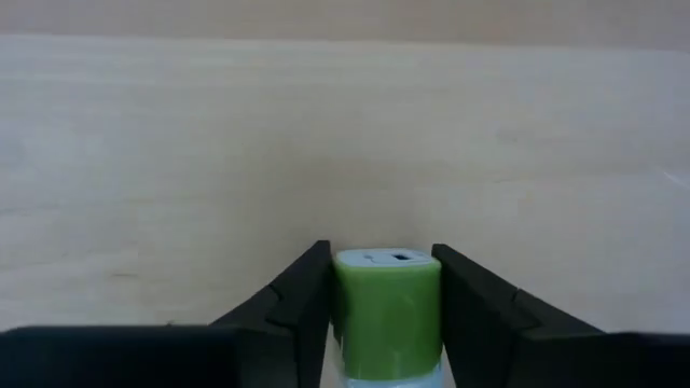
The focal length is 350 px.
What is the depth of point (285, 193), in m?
0.106
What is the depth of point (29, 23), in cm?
8.9
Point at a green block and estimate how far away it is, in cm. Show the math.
Position in the image: (387, 313)
Edge pixels: (333, 319), (440, 317)
Apparent size = √((440 - 333)² + (319 - 317)²) = 107 px
Actual size ≈ 2.7 cm
Depth = focal length · actual size / apparent size = 350 · 2.7 / 107 = 8.8 cm
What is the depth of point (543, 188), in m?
0.127
